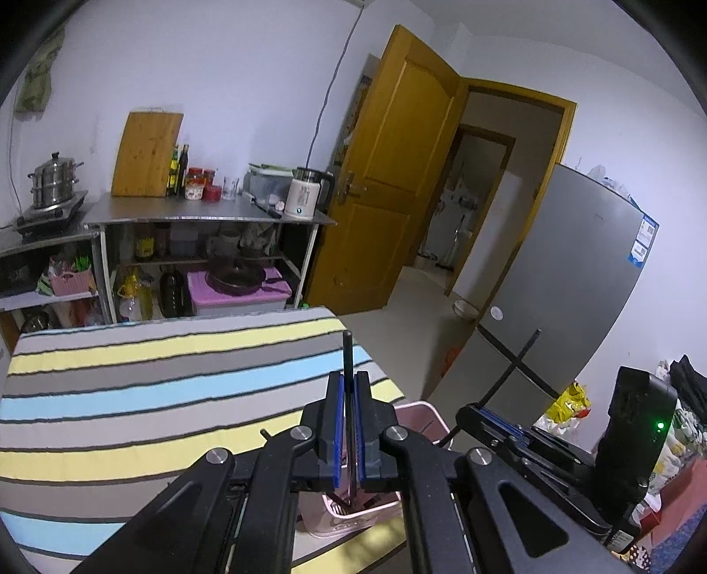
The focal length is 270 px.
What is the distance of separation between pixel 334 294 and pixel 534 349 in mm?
1265

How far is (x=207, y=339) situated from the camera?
0.453m

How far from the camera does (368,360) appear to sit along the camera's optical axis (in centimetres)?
54.7

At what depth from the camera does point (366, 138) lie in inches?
48.52

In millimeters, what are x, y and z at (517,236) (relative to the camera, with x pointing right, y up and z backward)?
(1693, 728, -2306)

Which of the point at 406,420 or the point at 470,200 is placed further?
the point at 470,200

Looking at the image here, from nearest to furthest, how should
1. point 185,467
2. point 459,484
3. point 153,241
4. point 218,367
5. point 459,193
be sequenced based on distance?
point 459,484 < point 185,467 < point 218,367 < point 153,241 < point 459,193

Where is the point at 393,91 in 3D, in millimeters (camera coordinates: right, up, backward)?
(235, 1175, -1102)

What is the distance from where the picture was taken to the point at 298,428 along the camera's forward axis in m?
0.080

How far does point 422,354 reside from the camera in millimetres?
1886

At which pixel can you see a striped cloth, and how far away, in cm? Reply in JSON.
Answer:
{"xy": [133, 389], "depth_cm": 30.4}

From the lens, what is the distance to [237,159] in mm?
1235

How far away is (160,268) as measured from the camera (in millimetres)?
1239

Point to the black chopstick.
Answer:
(347, 353)

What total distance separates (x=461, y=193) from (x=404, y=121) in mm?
2541

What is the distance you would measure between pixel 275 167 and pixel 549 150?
255.5 cm

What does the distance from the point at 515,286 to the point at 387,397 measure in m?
0.777

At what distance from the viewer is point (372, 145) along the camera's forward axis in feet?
4.180

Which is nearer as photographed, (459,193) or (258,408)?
(258,408)
